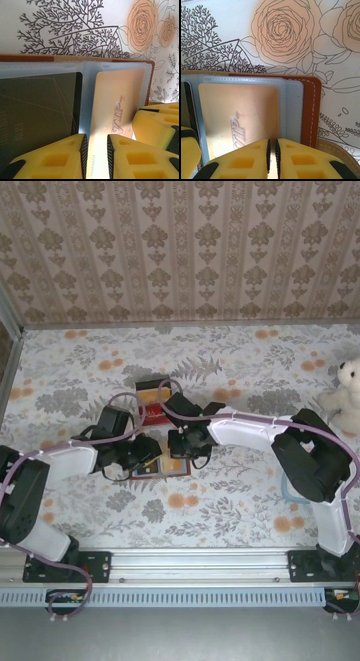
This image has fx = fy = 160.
With a tolerance of 30 mm, is the gripper pointed at the beige card marked VIP near 116,102? Yes.
my fingertips and the dark card near 17,114: how far apart? No need to be exact. About 48 mm.
remaining TCP advance to the beige card marked VIP near 116,102? No need to be exact. About 24 mm.
